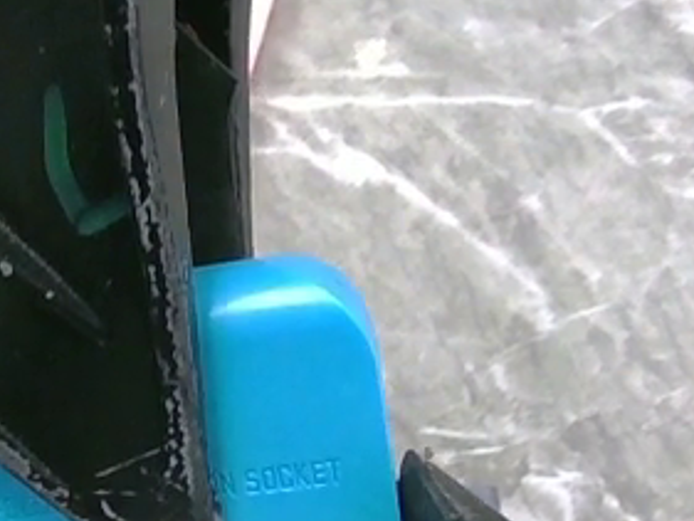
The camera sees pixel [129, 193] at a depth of 105 millimeters.
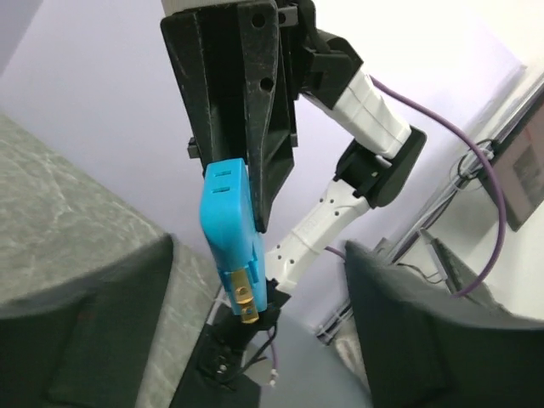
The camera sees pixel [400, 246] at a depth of 804 millimeters.
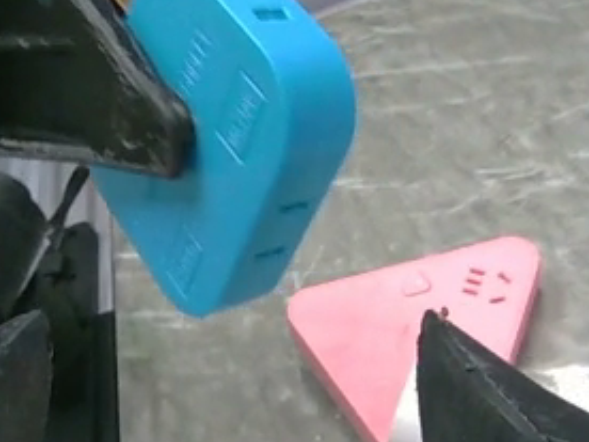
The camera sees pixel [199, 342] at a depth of 515 millimeters.
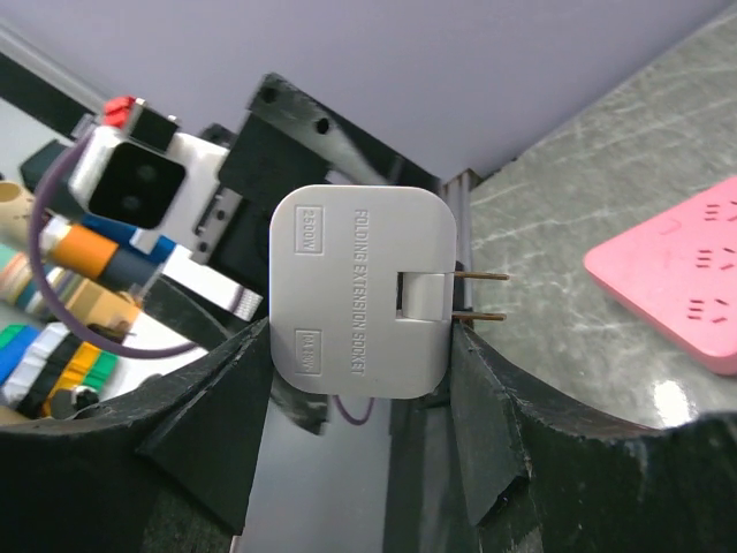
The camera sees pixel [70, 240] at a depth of 2203 millimeters.
